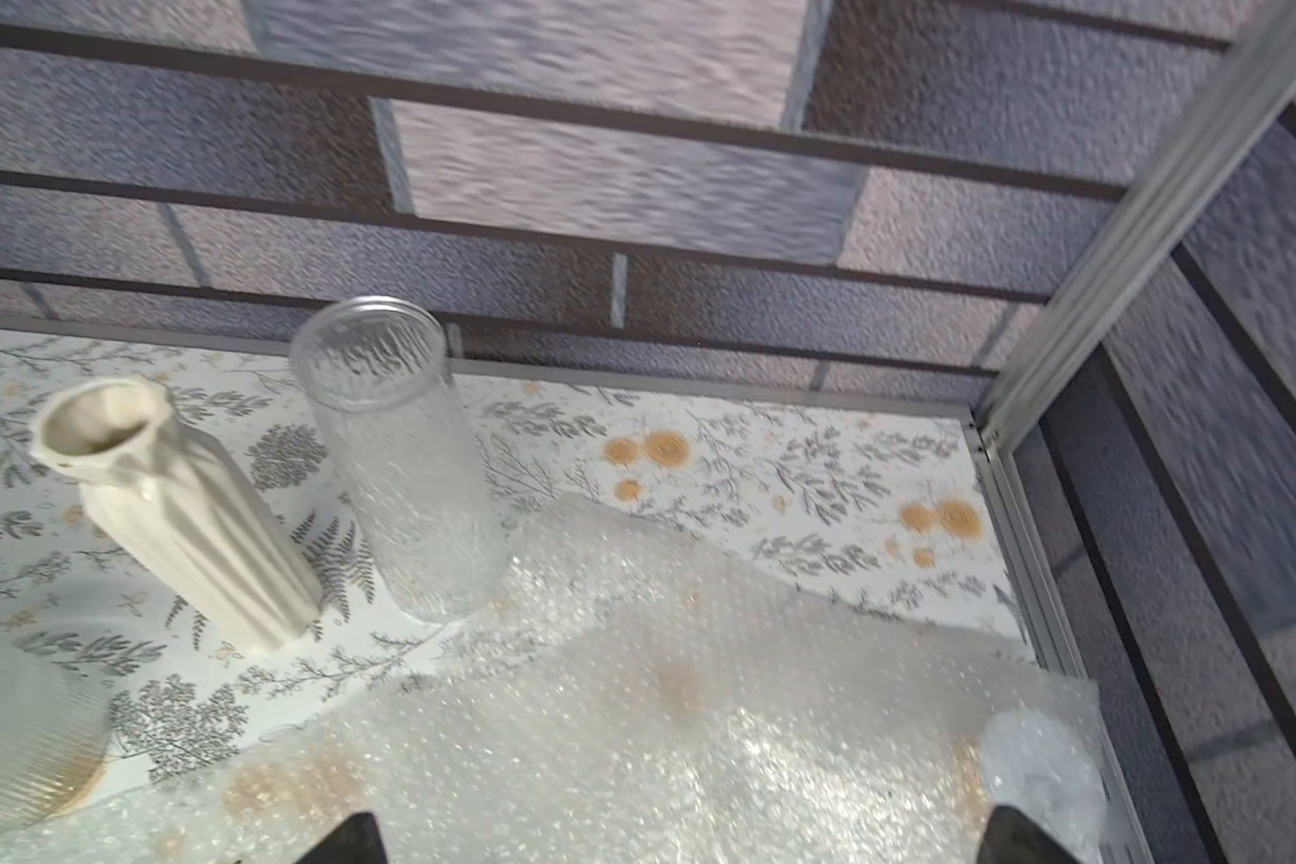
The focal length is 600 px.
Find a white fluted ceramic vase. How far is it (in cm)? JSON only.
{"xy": [180, 517], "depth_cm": 28.9}
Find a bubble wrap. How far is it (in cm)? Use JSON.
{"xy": [645, 843], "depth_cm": 36.3}
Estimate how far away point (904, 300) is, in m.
0.55
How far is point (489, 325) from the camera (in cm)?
56.1
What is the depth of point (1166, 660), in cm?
44.4
